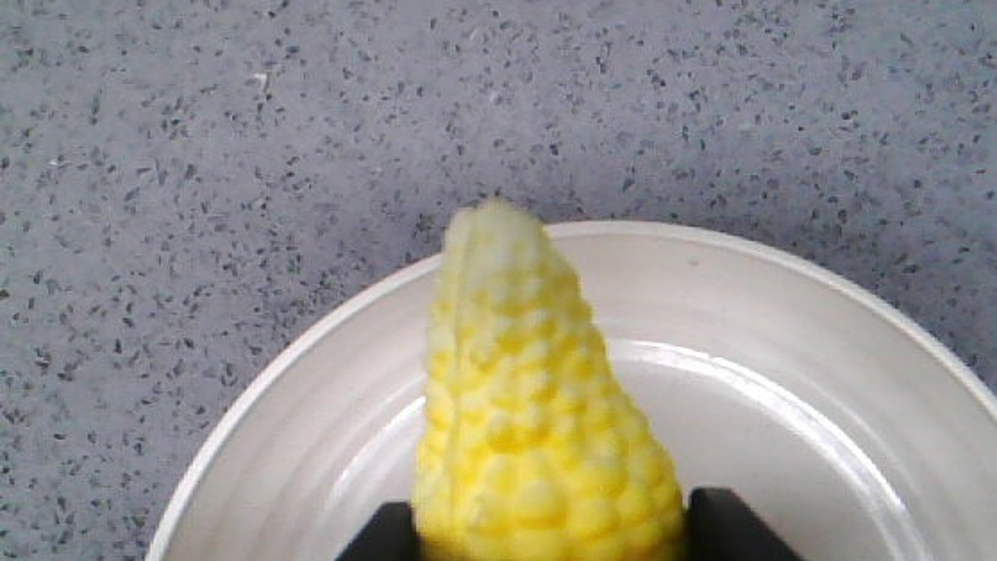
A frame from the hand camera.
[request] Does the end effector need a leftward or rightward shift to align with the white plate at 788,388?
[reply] right
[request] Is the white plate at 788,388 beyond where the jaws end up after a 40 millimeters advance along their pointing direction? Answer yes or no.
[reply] yes
